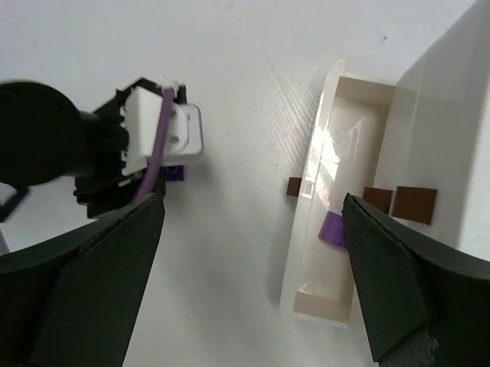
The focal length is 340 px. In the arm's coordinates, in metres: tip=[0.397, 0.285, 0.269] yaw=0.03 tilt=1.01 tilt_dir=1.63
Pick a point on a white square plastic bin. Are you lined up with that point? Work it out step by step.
White square plastic bin: at (483, 108)
Going straight down, the gripper lands at: (270, 204)
Error right in the picture ≈ 0.105 m
Error up in the picture ≈ 0.044 m
Picture right, in the arm's axes = (cos(yaw), sin(yaw)) = (cos(0.03), sin(0.03)) = (1.000, 0.030)
Picture up, in the arm's axes = (-sin(yaw), cos(yaw)) = (-0.030, 1.000)
Move = error right × picture right + error up × picture up = 0.105 × (1.000, 0.030) + 0.044 × (-0.030, 1.000) = (0.104, 0.047) m
New position = tip + move = (0.397, 0.285) + (0.104, 0.047) = (0.501, 0.332) m
Distance to move = √(0.104² + 0.047²) = 0.114 m
Lined up (within 0.02 m)? 0.114 ≥ 0.02, so no
